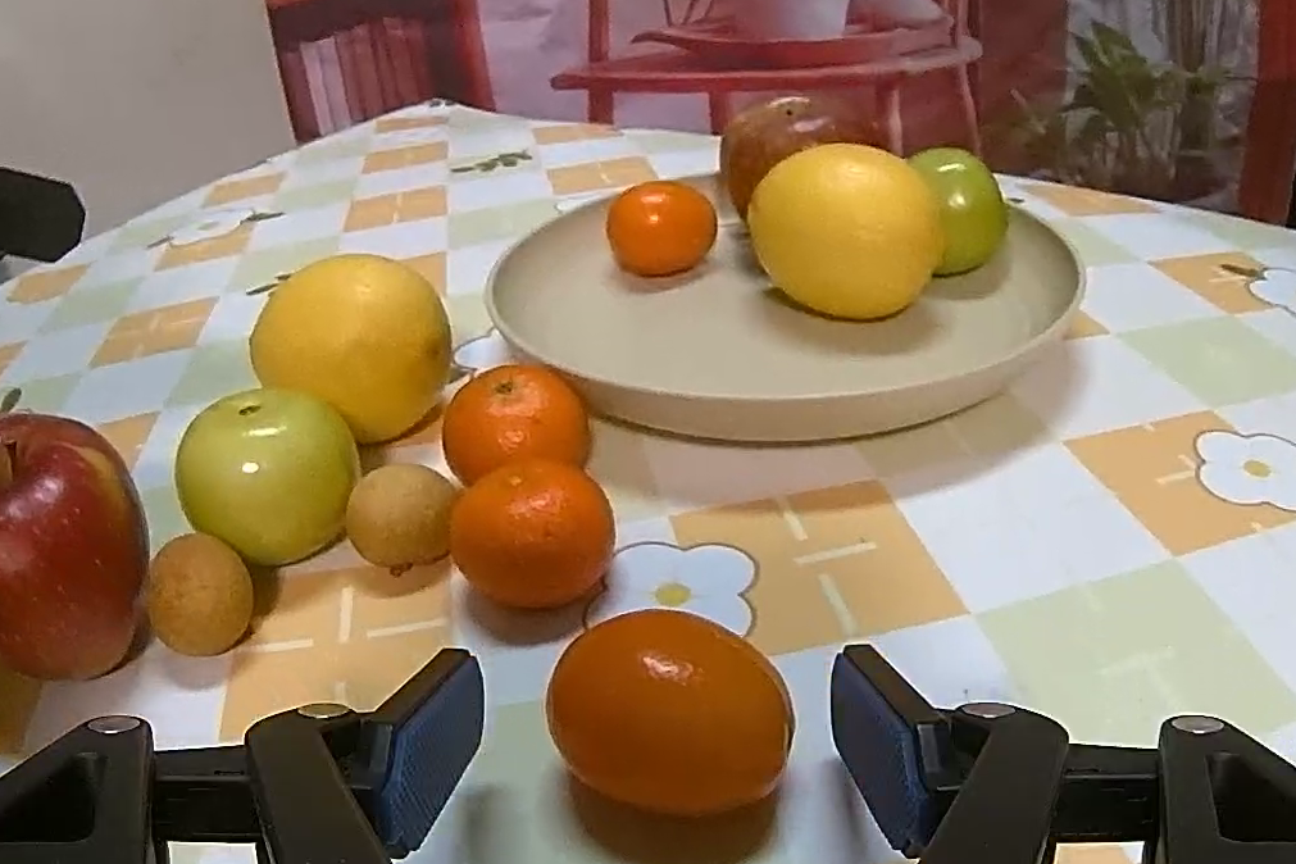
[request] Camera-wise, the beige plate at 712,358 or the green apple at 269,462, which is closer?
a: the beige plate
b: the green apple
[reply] b
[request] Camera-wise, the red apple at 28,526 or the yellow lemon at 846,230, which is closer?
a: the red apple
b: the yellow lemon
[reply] a
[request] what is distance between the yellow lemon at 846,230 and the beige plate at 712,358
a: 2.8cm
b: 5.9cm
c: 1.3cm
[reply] b
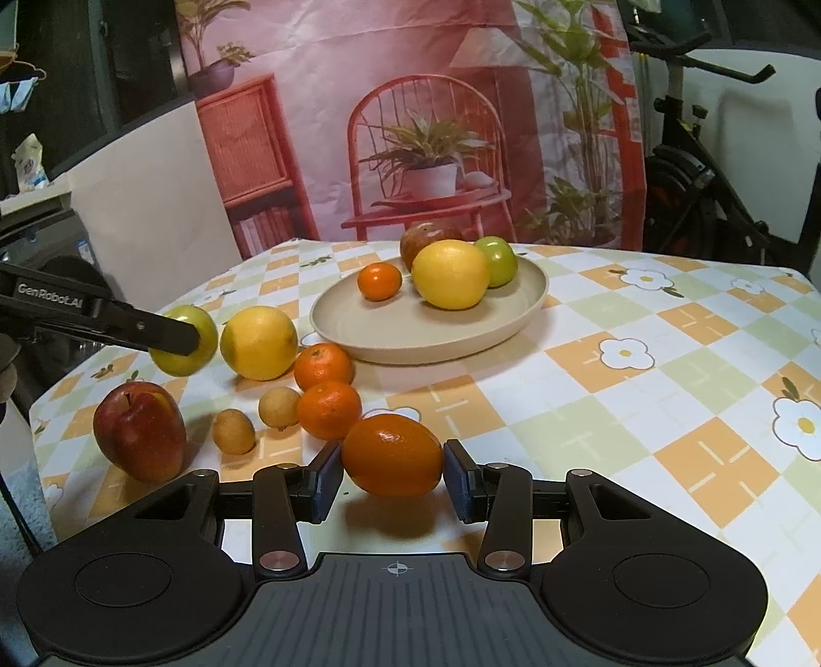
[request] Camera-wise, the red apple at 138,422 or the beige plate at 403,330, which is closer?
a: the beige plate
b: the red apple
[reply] b
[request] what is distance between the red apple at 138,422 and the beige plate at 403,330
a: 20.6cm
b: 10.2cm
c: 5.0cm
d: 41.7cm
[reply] a
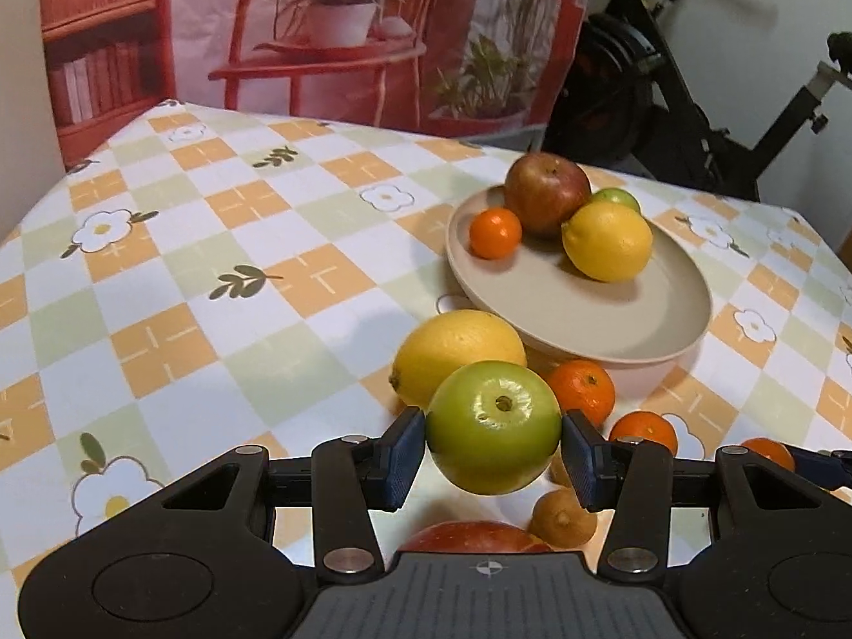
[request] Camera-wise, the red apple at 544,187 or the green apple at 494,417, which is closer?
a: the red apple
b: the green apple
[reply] b
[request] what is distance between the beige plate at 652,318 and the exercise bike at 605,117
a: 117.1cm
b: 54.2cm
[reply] a
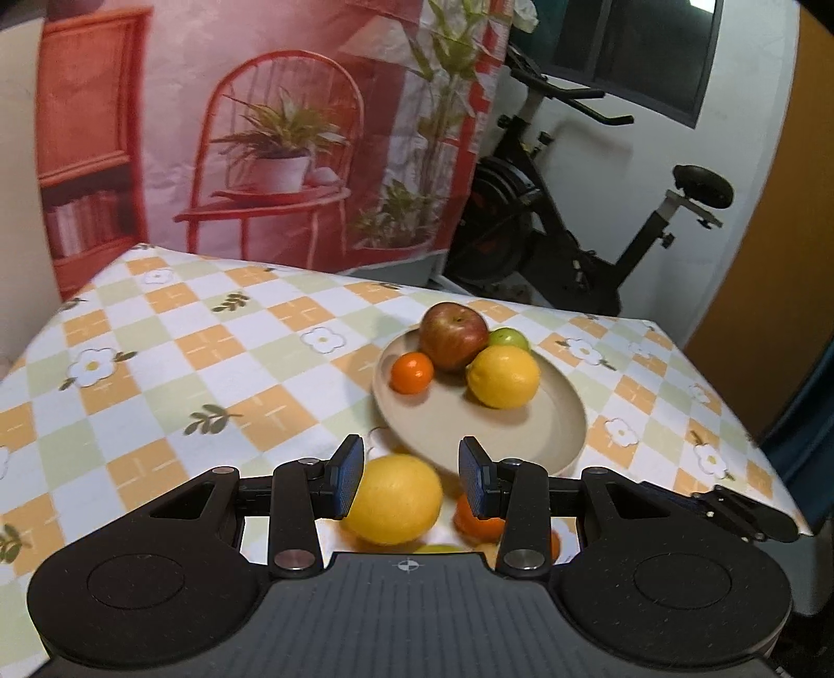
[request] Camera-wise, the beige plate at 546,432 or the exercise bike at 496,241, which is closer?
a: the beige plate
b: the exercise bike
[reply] a
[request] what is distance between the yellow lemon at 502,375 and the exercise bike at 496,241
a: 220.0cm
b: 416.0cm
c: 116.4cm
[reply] c
